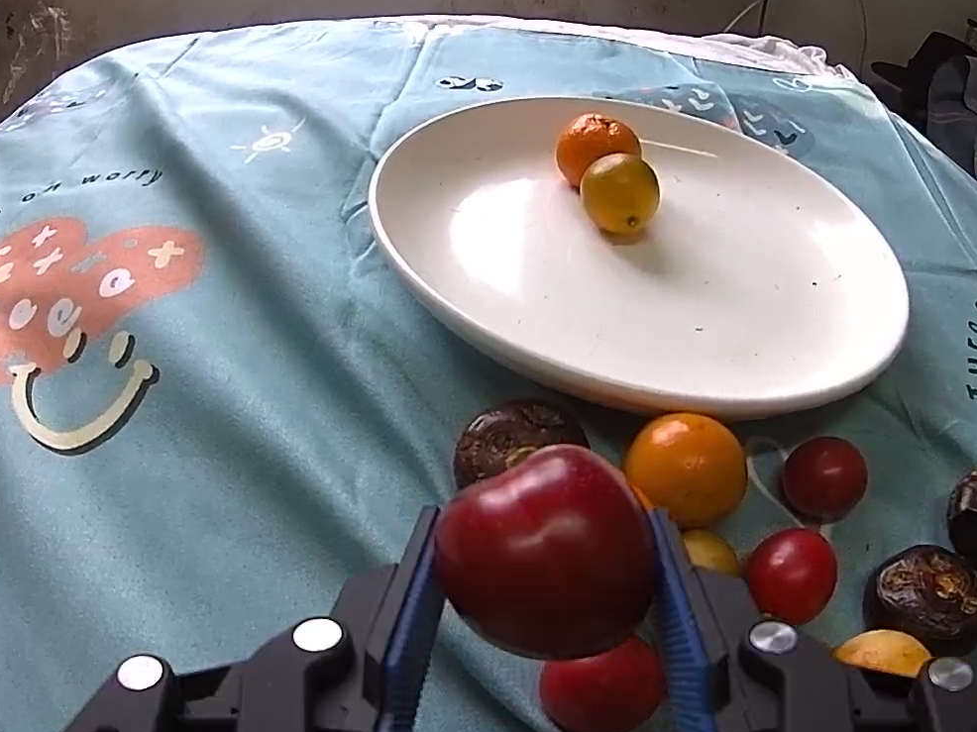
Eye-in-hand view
Prompt: If you stretched a string from the counter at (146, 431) straight to the white plate at (741, 371), how long would it be?
Response: 22.6 cm.

Prompt: Does a 8 cm opening suffice to grasp the red apple across its width? (yes/no)
Response: Yes.

Prompt: How far is the counter from me, looking through this camera?
Response: 18.1 cm.

